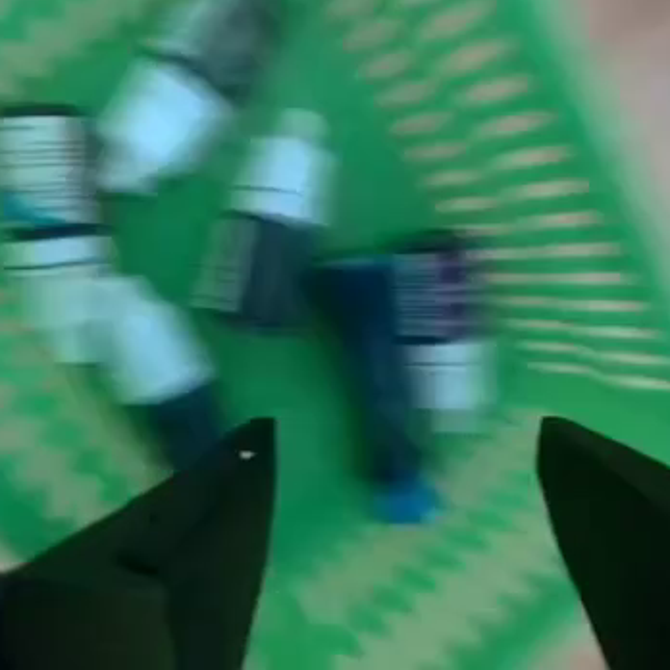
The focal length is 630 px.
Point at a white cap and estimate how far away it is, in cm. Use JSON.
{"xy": [280, 185], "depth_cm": 14.0}
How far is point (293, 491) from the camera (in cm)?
15.7
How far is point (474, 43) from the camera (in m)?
0.12
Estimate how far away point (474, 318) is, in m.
0.15
